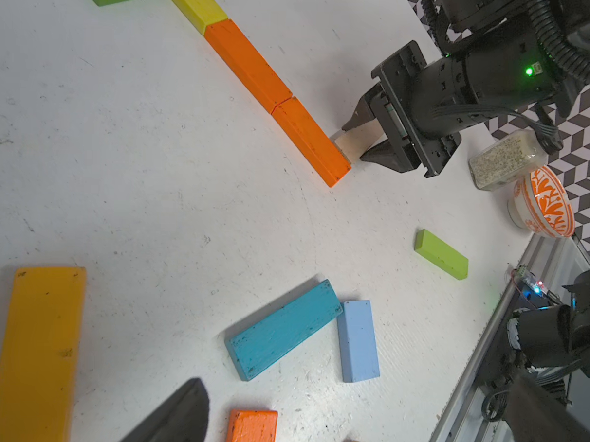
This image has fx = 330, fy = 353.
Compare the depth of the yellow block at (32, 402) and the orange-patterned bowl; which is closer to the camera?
I'd say the yellow block.
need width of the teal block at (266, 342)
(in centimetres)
2.9 centimeters, roughly.
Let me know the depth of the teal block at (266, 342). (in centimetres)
I'd say 23.3 centimeters.
